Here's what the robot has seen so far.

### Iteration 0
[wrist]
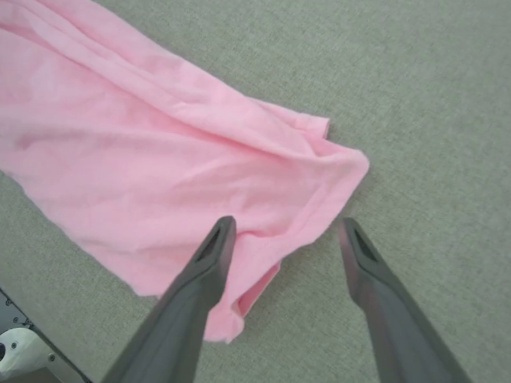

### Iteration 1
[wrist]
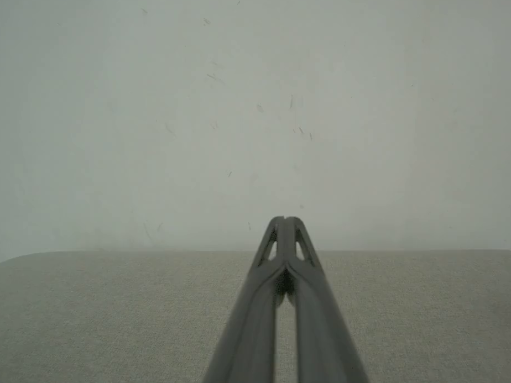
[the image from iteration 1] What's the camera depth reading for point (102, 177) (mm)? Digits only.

686

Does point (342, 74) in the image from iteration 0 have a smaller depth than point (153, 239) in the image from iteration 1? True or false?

True

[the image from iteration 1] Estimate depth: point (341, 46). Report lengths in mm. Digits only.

456

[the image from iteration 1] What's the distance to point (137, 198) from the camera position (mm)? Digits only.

686

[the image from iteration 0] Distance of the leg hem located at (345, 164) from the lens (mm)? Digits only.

166

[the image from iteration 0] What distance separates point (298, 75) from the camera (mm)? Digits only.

211

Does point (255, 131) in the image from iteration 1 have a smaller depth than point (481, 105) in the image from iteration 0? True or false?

False

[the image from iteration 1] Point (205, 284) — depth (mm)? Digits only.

421

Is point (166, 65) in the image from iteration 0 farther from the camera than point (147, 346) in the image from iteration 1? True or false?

False

